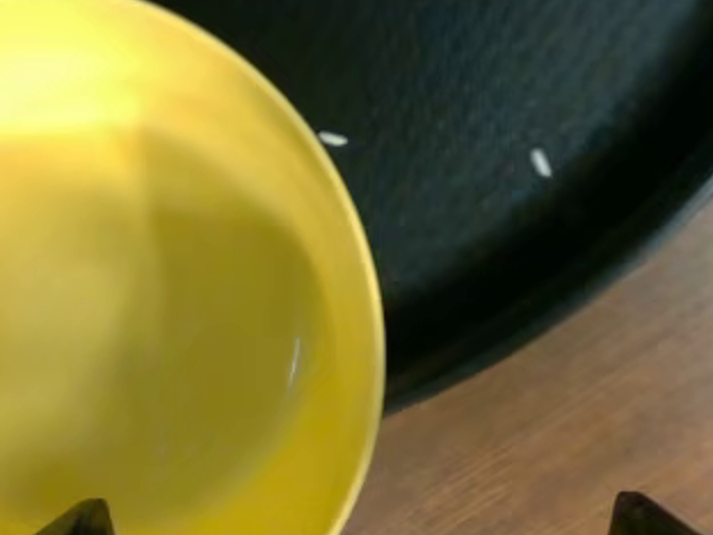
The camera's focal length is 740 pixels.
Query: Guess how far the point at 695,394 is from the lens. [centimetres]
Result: about 19.6 centimetres
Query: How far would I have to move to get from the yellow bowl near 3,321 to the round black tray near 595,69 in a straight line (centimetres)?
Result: about 14.4 centimetres
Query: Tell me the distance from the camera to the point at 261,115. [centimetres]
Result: about 12.9 centimetres
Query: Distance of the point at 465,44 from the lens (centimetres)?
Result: about 16.4 centimetres
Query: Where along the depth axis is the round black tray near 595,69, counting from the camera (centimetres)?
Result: about 16.6 centimetres
